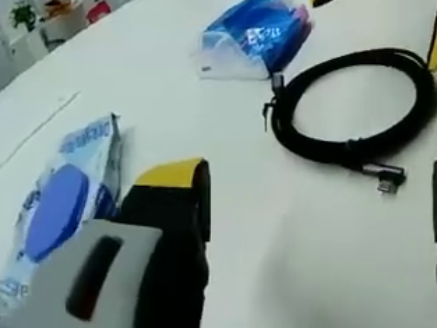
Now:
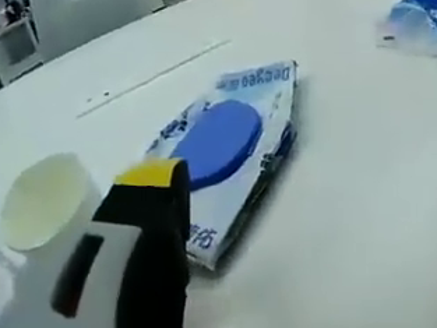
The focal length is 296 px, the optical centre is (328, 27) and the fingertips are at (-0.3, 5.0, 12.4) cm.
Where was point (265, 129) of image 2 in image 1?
[90, 192]
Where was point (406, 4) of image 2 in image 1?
[214, 32]
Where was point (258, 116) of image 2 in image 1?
[86, 179]
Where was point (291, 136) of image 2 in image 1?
[110, 196]
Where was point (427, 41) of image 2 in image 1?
[242, 66]
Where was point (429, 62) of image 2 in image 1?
[247, 89]
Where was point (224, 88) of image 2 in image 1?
[64, 151]
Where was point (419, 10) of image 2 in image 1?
[226, 36]
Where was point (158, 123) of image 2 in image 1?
[20, 196]
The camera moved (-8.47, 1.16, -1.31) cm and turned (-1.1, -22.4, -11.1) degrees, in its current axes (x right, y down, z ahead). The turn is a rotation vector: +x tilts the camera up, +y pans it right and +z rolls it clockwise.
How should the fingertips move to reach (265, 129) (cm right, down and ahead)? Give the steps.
Match in image 1: (90, 192)
Lens distortion: too large to triangulate
Depth ~ 22.1 cm
Right of the camera ~ -4.9 cm
Down from the camera ~ 8.1 cm
Offset = (right, down, depth) - fingertips = (-4.9, 8.1, 22.1) - (-0.3, 5.0, 12.4) = (-4.6, 3.1, 9.7) cm
If I closed now, would that point be between the fingertips? no
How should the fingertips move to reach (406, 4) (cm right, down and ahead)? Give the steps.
Match in image 1: (214, 32)
Lens distortion: too large to triangulate
Depth ~ 31.6 cm
Right of the camera ~ 8.6 cm
Down from the camera ~ -2.5 cm
Offset = (right, down, depth) - fingertips = (8.6, -2.5, 31.6) - (-0.3, 5.0, 12.4) = (8.9, -7.5, 19.2) cm
If I closed now, would that point be between the fingertips? no
